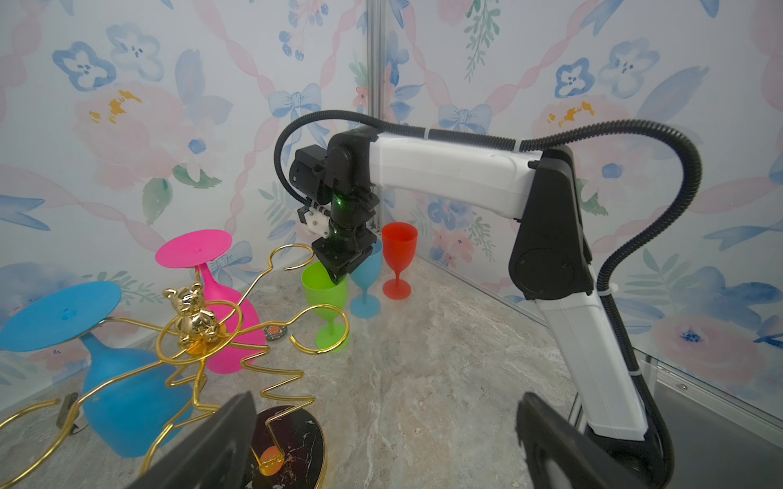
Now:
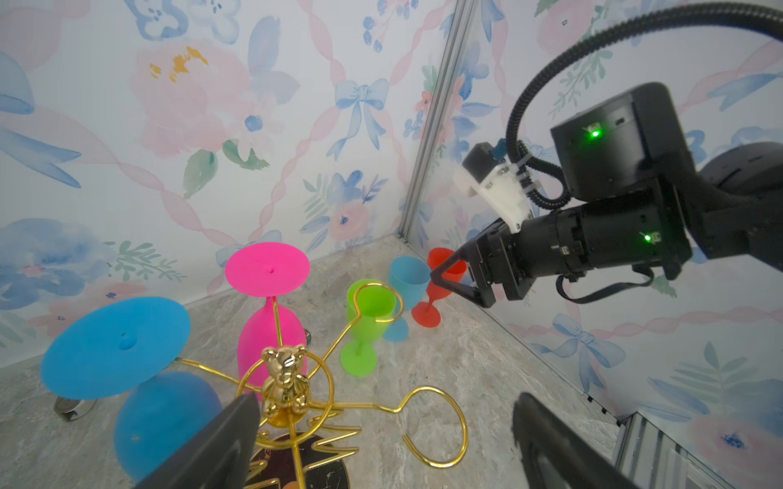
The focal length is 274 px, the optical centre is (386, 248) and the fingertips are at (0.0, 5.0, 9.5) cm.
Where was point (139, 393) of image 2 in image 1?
[94, 359]
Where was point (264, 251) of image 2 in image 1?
[193, 237]
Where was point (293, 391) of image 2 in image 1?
[202, 325]
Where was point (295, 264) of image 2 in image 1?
[219, 240]
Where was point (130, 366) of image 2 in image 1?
[70, 327]
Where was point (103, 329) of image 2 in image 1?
[51, 308]
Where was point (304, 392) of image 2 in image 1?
[213, 324]
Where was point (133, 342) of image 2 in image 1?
[73, 313]
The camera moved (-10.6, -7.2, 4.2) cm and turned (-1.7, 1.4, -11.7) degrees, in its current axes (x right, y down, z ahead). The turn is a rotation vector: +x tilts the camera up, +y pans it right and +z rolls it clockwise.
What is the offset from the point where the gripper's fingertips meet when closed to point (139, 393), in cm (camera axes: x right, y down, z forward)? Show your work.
Match in image 1: (94, 359)
Lens distortion: small
Corrected for the turn = (94, 359) rotated by (1.7, -1.4, 11.7) degrees = (66, 290)
Parallax in y = 290 − 393 = -103 px
Pixels from centre = 290 − 248 = 42 px
Depth = (focal length × move down − pixels from centre × move ahead) / parallax = (274 × (-7.2) − 42 × 4.2) / (-103) = (-1972.8 − 176.4) / (-103) = -2149.2 / (-103) = 20.9 cm
Right of the camera ≈ -18.8 cm
Down from the camera ≈ 10.3 cm
From the fingertips = (right, down, depth) − fingertips = (-18.8, 10.3, 20.9) − (0.0, 5.0, 9.5) = (-18.8, 5.3, 11.4) cm
If I closed now, would that point be between the fingertips? no
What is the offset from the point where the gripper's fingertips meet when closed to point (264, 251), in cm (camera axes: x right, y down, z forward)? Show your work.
Match in image 1: (193, 237)
Lens distortion: small
Corrected for the turn = (193, 237) rotated by (1.7, -1.4, 11.7) degrees = (189, 188)
Parallax in x = 189 − 264 = -75 px
Pixels from centre = 189 − 386 = -197 px
Depth = (focal length × move right − pixels from centre × move ahead) / parallax = (274 × (-10.6) − (-197) × 4.2) / (-75) = (-2904.4 − (-827.4)) / (-75) = -2077 / (-75) = 27.7 cm
Right of the camera = (x − centre x) × depth / focal length = (264 − 386) × 27.7 / 274 = -12.3 cm
Down from the camera = (y − centre y) × depth / focal length = (251 − 248) × 27.7 / 274 = 0.3 cm
From the fingertips = (right, down, depth) − fingertips = (-12.3, 0.3, 27.7) − (0.0, 5.0, 9.5) = (-12.3, -4.7, 18.2) cm
If I closed now, would that point be between the fingertips? no
